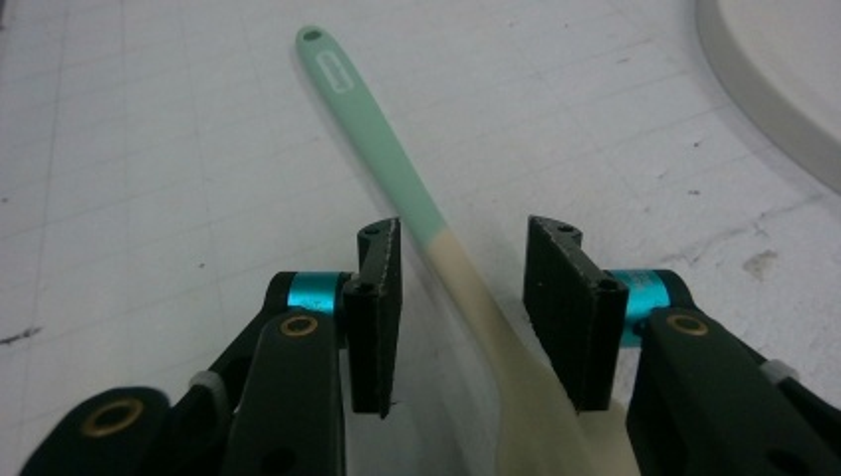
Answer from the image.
Measured across, the green handle seen at (338, 80) comes to 13 mm.
Comparing how far the green handle seen at (338, 80) and the mint-handled utensil are from the camera, the nearer is the mint-handled utensil.
